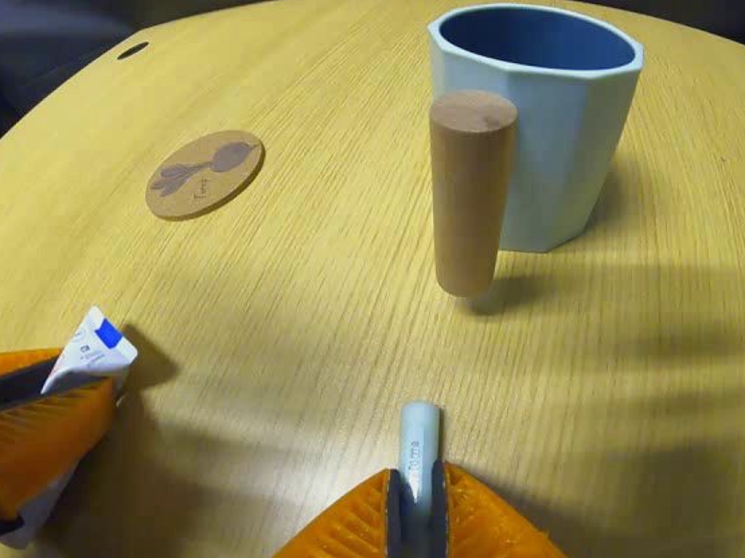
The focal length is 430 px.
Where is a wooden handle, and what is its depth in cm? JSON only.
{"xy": [475, 117], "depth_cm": 9.8}
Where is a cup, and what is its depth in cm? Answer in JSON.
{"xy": [529, 53], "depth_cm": 16.2}
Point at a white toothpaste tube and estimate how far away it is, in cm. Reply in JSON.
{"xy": [98, 355], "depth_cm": 15.6}
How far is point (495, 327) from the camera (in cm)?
17.6
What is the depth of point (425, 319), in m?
0.182
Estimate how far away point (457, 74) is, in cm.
12.5
